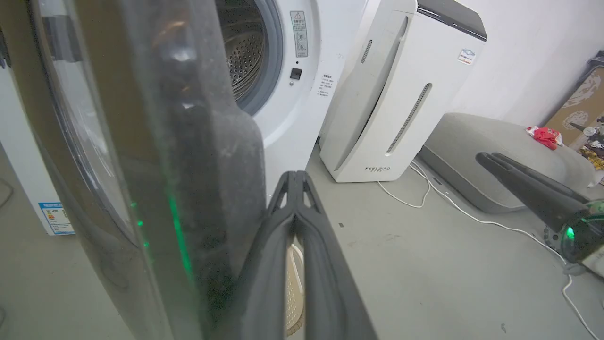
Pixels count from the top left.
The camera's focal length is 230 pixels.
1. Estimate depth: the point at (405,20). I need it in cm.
That's 66.5 centimetres.
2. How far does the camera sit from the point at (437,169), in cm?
The point at (437,169) sits about 127.2 centimetres away.
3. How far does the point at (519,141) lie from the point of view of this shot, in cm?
Its depth is about 107.7 centimetres.
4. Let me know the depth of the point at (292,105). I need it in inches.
It's 21.0 inches away.
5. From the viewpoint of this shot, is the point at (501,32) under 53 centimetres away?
No.
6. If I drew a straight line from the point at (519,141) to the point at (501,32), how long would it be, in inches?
roughly 20.5 inches
